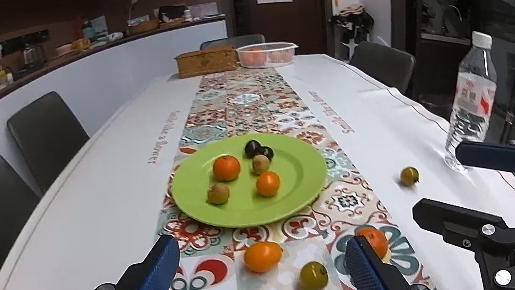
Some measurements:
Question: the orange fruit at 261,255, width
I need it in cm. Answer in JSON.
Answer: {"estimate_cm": 3.9}

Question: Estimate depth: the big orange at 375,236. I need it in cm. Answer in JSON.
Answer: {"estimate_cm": 22.7}

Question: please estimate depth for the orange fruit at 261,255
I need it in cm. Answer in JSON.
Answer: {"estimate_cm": 23.7}

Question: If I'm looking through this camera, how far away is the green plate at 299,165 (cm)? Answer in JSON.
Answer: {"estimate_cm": 38.2}

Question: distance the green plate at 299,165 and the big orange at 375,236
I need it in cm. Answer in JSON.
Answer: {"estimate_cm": 17.8}

